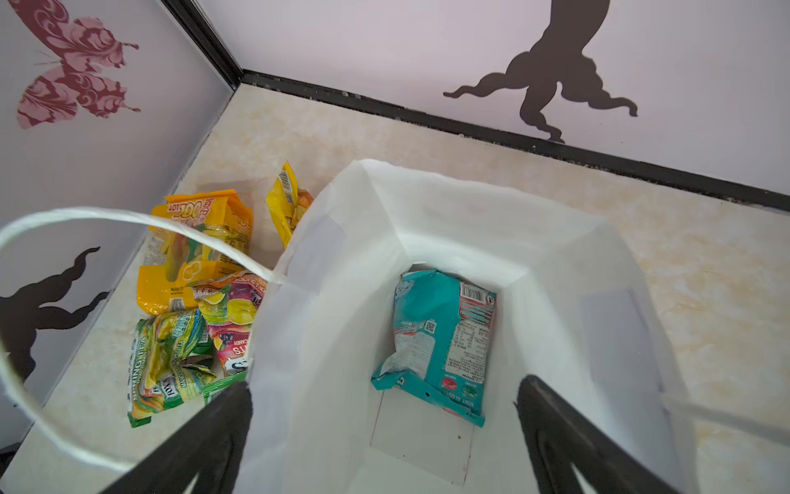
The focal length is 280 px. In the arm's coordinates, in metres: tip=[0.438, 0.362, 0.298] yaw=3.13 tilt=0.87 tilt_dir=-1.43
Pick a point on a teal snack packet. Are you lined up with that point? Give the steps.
Teal snack packet: at (440, 338)
Where the gripper would land if lowered straight down: (418, 365)
Offset right in the image: about 0.029 m
Offset up in the image: about 0.028 m
Image right, in the arm's axes = (cos(yaw), sin(yaw)) = (cos(3.13), sin(3.13)) = (-1.000, 0.012)
Image up, in the arm's axes = (-sin(yaw), cos(yaw)) = (-0.012, -1.000)
Move = offset right * image right + offset up * image up = 0.029 * (-1.000, 0.012) + 0.028 * (-0.012, -1.000) = (-0.029, -0.028) m
Target = tip + move = (0.438, 0.362) + (-0.029, -0.028) = (0.409, 0.334) m
Length of the move = sqrt((-0.029)^2 + (-0.028)^2) = 0.040 m
Lined up (within 0.02 m)? 0.040 >= 0.02, so no
